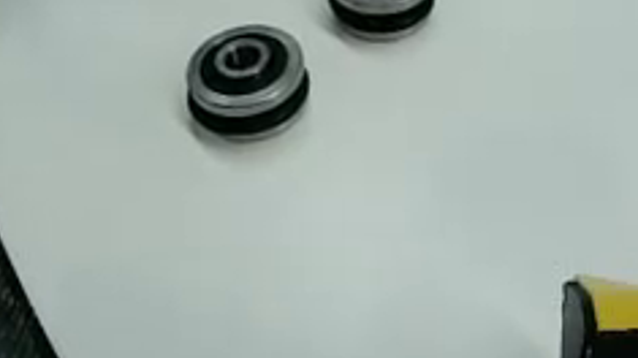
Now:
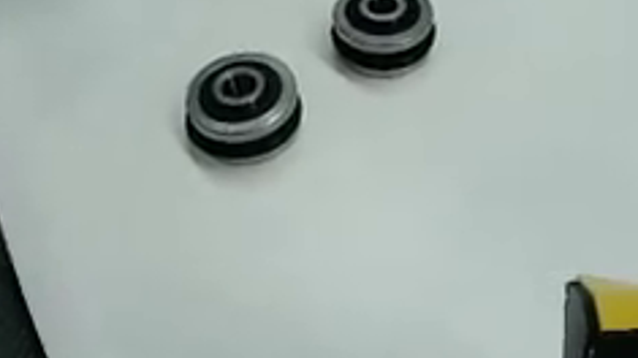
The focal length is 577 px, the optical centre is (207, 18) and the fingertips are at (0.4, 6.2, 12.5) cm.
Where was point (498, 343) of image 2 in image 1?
[504, 324]
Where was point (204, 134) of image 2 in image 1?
[207, 109]
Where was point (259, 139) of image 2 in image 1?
[265, 113]
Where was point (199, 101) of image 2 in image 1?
[201, 75]
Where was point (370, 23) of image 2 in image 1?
out of view
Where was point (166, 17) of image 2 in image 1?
[155, 8]
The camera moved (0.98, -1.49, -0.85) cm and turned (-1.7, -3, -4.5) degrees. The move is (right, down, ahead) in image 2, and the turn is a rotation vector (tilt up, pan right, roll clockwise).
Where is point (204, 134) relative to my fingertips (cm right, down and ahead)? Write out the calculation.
Same point in image 1: (207, 109)
Lens distortion: small
With the camera's turn undone = (207, 109) rotated by (1.7, 3, 4.5) degrees = (231, 93)
Disparity in y = 93 − 134 = -41 px
Pixels from centre = 93 − 18 = 75 px
Depth = (focal length × move down − pixels from centre × move ahead) ÷ disparity = (577 × (-1.49) − 75 × (-0.85)) ÷ (-41) = (-859.73 − (-63.75)) ÷ (-41) = -795.98 ÷ (-41) = 19.4 cm
Right of the camera = (x − centre x) × depth ÷ focal length = (204 − 207) × 19.4 ÷ 577 = -0.1 cm
Down from the camera = (y − centre y) × depth ÷ focal length = (134 − 18) × 19.4 ÷ 577 = 3.9 cm
From the fingertips = (right, down, depth) − fingertips = (-0.1, 3.9, 19.4) − (0.4, 6.2, 12.5) = (-0.5, -2.3, 6.9) cm
Is that point where the fingertips would close? no
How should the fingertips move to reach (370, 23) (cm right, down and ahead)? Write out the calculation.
Same point in image 1: out of view, so can't triangulate
Depth by eye ≈ 22.3 cm
Right of the camera ≈ 6.5 cm
Down from the camera ≈ 0.2 cm
From the fingertips = (right, down, depth) − fingertips = (6.5, 0.2, 22.3) − (0.4, 6.2, 12.5) = (6.1, -6.0, 9.8) cm
Is that point where the fingertips would close? no
